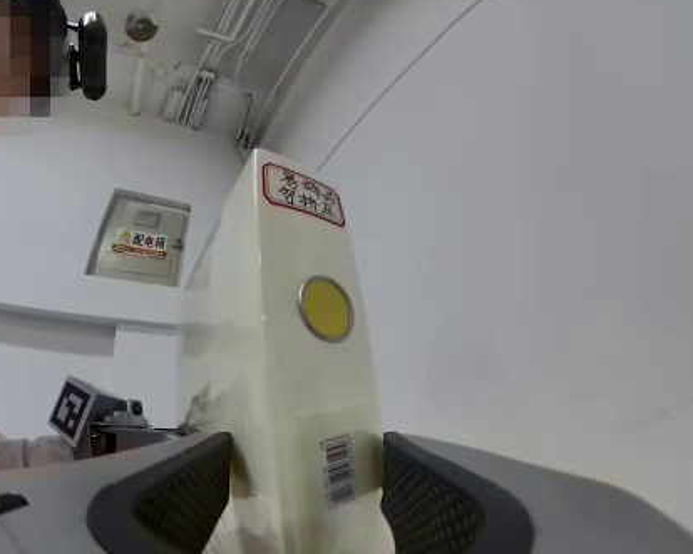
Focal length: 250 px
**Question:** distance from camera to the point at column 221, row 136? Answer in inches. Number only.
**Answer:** 65.7

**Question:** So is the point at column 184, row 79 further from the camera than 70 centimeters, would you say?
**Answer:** yes

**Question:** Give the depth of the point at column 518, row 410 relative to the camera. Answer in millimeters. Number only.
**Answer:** 419

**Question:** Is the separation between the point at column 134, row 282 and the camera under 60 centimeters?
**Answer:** no

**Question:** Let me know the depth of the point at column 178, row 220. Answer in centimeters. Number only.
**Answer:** 119.7

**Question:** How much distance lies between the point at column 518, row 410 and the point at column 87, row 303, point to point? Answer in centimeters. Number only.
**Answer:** 145.8

